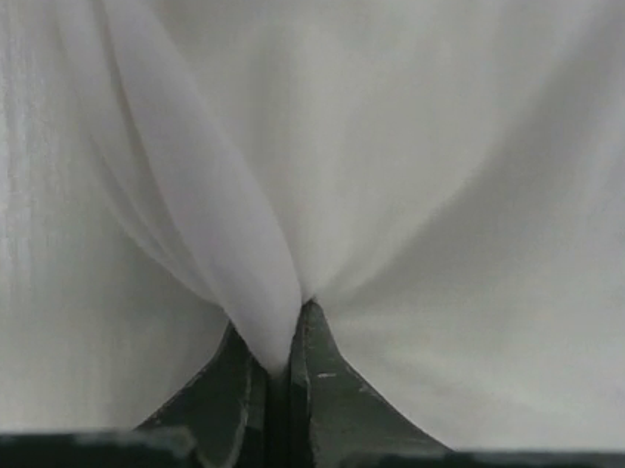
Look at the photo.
Along the camera's viewing axis, the surface at (x=445, y=198) is 0.153 m out.
Looking at the surface at (x=316, y=352) and the surface at (x=483, y=108), the camera sits closer to the surface at (x=316, y=352).
Straight-line distance, the surface at (x=303, y=315) to the surface at (x=9, y=231): 0.062 m.
Measured from the camera, the farther of the surface at (x=466, y=411) and the surface at (x=163, y=120) is the surface at (x=466, y=411).
The surface at (x=9, y=231) sits 0.128 m from the camera.
